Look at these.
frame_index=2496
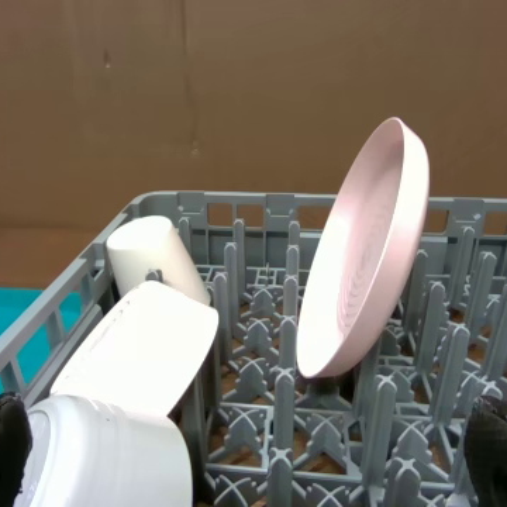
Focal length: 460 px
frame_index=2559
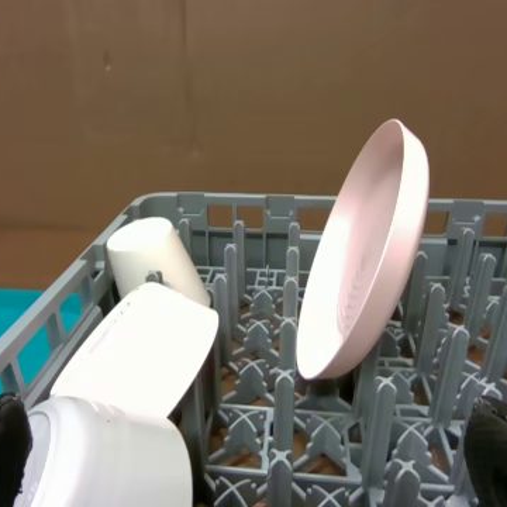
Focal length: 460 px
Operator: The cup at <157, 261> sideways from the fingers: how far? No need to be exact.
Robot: left by 7 cm
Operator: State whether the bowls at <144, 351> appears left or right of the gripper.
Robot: left
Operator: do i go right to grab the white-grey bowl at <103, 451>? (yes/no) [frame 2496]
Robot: no
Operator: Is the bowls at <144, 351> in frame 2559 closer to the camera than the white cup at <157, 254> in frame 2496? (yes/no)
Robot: yes
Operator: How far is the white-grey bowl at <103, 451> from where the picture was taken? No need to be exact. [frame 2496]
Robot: 16 cm
